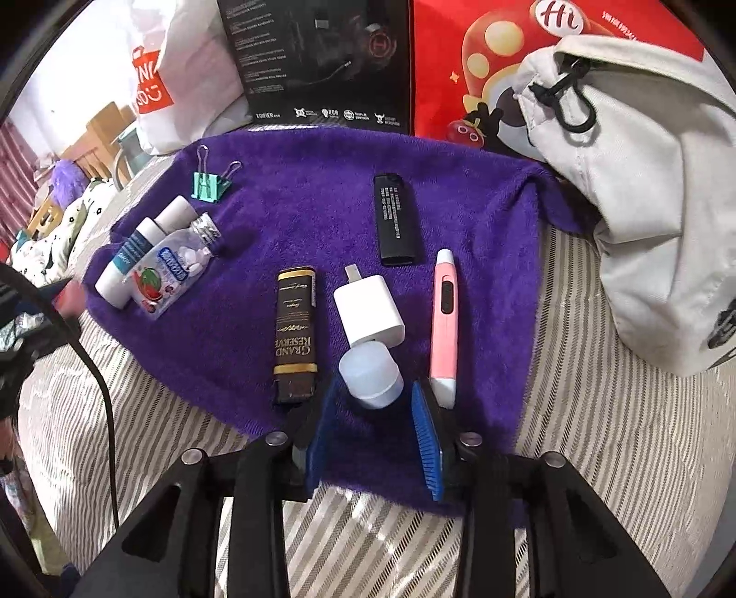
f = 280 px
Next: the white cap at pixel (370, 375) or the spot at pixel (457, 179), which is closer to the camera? Pretty sure it's the white cap at pixel (370, 375).
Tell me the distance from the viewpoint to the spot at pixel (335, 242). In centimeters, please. It's about 17.8 centimeters away.
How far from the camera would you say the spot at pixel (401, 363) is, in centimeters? The camera is 14.0 centimeters from the spot at pixel (401, 363).
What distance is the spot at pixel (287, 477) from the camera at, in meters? 0.065 meters or so.
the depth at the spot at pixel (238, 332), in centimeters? Close to 15.6 centimeters.
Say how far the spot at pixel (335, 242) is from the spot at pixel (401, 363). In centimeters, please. They're about 8.9 centimeters apart.
